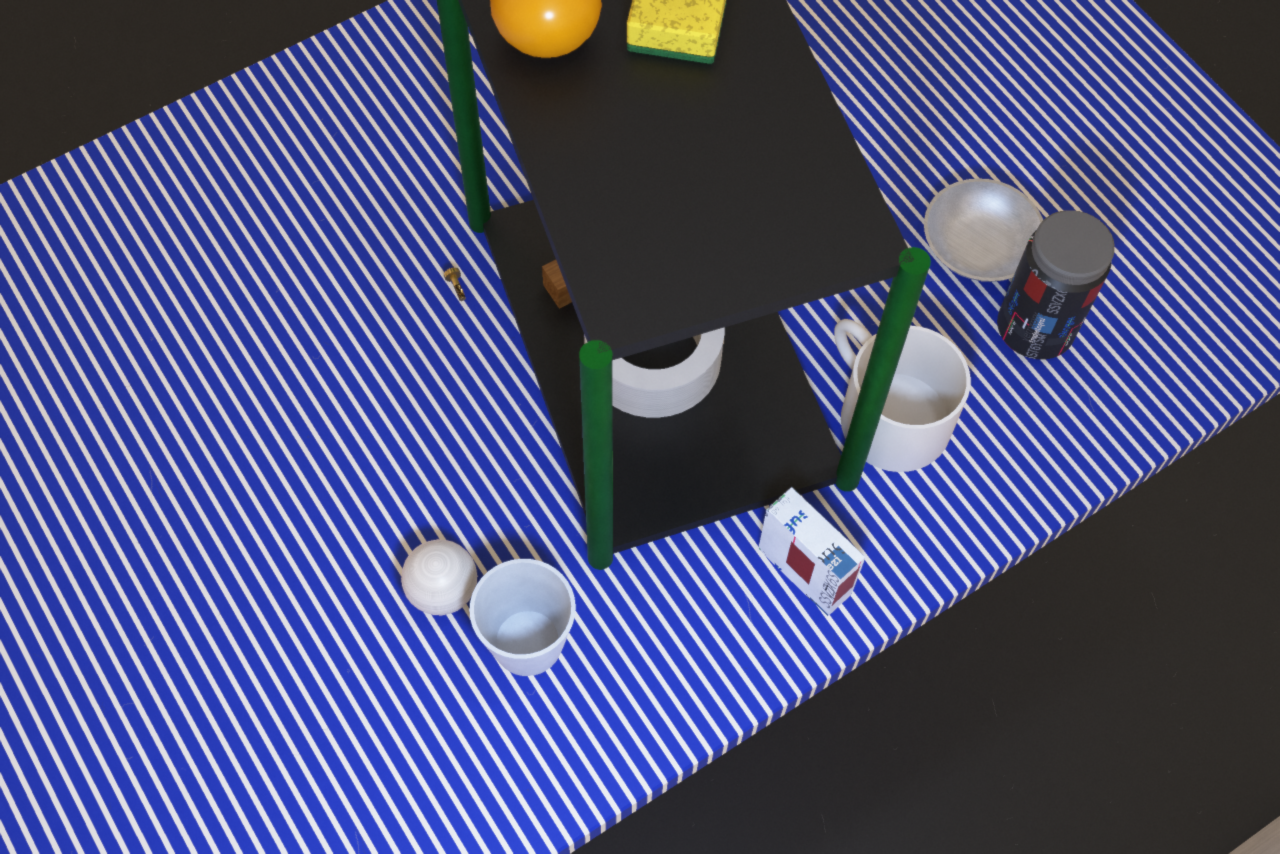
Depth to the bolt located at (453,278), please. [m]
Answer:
about 1.35 meters
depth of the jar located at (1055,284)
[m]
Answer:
about 1.24 meters
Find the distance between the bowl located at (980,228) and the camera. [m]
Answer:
about 1.39 meters
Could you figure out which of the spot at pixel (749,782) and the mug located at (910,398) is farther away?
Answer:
the spot at pixel (749,782)
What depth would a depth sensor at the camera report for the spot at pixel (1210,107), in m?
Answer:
about 1.46 meters
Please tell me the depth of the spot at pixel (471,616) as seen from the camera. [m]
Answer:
about 1.15 meters
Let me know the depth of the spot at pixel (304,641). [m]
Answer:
about 1.22 meters
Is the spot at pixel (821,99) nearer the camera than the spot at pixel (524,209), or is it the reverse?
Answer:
the spot at pixel (821,99)
